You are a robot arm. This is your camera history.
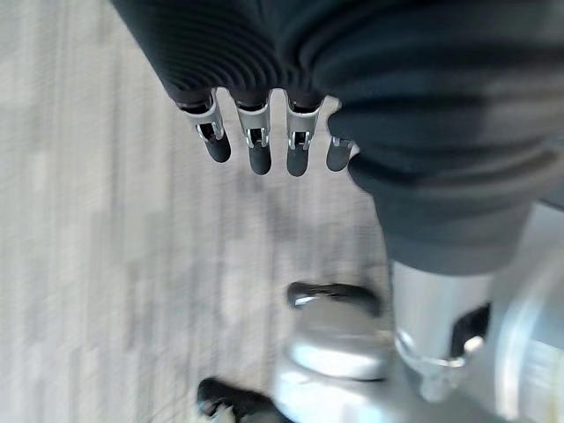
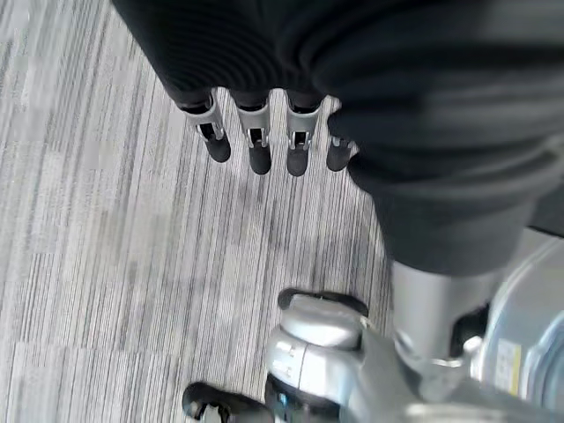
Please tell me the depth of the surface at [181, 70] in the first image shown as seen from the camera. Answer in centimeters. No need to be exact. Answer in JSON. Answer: {"value_cm": 9}
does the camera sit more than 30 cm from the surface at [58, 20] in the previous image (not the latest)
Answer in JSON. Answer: {"value": true}
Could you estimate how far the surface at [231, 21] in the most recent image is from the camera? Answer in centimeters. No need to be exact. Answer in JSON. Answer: {"value_cm": 6}
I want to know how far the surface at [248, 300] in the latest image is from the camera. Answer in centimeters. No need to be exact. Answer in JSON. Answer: {"value_cm": 55}
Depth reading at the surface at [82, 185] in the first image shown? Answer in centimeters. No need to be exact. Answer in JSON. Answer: {"value_cm": 54}
